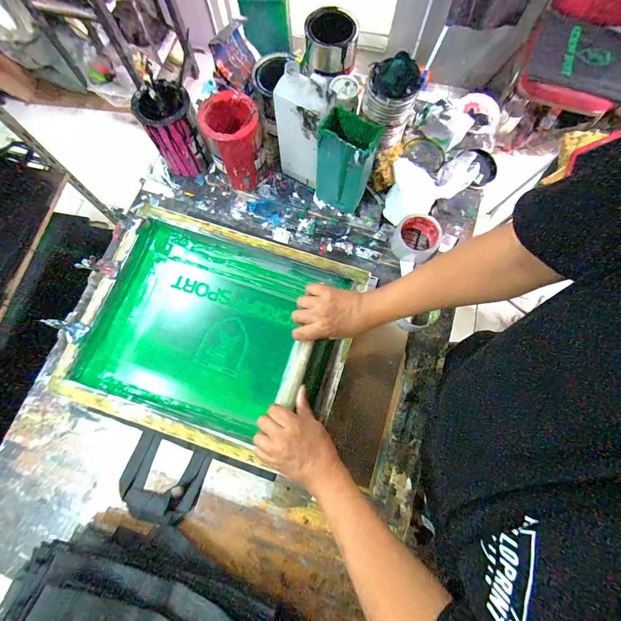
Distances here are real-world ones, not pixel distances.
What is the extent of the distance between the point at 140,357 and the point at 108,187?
7.141 ft

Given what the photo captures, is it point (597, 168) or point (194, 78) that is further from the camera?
point (194, 78)

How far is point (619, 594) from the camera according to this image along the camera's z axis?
317 millimetres

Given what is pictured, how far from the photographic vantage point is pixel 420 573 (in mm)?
335

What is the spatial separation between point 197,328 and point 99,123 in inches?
80.91

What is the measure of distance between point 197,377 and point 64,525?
0.313 metres

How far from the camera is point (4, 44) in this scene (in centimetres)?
147.5

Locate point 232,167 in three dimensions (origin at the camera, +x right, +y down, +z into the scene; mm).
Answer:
(-159, -289, 606)

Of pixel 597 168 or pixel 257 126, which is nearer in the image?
pixel 597 168

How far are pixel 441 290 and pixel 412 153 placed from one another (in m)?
0.438

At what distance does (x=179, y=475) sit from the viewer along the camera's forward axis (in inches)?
21.32

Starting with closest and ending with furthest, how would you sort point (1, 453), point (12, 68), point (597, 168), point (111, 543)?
point (597, 168) < point (111, 543) < point (1, 453) < point (12, 68)

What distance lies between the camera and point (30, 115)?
1.791 m

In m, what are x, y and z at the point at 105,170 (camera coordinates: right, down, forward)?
(-1.443, -0.982, 2.102)

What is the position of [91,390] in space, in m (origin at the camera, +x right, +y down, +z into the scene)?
(-0.395, 0.145, 0.538)

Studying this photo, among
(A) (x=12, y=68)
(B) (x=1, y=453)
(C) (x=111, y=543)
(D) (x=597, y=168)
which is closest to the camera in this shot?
(D) (x=597, y=168)

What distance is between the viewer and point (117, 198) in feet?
7.347

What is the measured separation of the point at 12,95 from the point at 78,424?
2220 mm

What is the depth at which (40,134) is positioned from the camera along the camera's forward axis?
1.872 metres

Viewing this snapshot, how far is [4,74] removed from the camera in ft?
5.271

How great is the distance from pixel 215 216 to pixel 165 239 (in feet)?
0.392

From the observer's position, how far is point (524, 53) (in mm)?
1310

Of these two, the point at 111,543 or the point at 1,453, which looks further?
the point at 1,453
